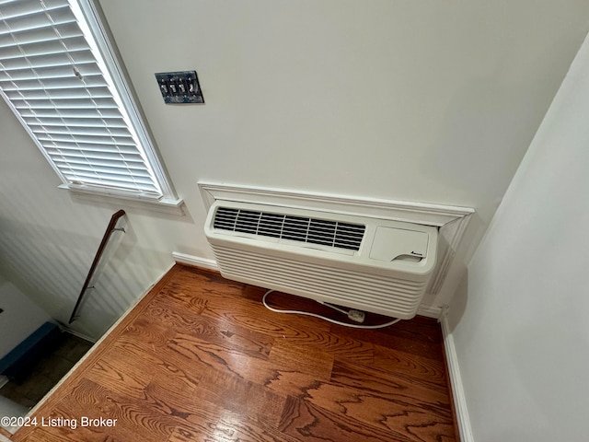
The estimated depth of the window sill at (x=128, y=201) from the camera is 5.6 feet.
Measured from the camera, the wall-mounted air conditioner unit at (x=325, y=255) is 3.9 feet away.
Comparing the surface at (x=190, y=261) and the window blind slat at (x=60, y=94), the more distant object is the surface at (x=190, y=261).
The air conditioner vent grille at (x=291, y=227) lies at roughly 4.2 feet from the camera.
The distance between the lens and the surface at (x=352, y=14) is 2.9 feet.
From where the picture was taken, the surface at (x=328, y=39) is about 3.1 feet away.
